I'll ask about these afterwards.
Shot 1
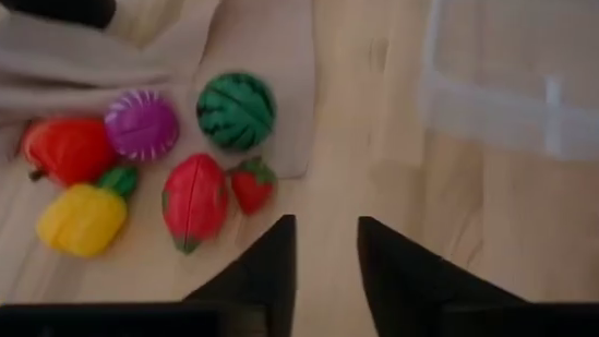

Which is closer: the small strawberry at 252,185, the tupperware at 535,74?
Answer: The small strawberry
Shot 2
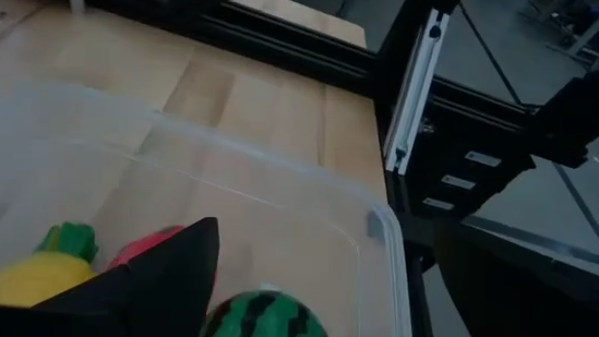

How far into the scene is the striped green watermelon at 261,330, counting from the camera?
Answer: Roughly 13.3cm
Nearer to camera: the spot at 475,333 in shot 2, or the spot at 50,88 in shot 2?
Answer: The spot at 475,333 in shot 2
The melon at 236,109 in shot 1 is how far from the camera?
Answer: Roughly 25.1cm
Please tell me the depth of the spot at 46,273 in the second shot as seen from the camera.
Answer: Roughly 13.6cm
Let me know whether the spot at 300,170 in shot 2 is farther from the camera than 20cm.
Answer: Yes
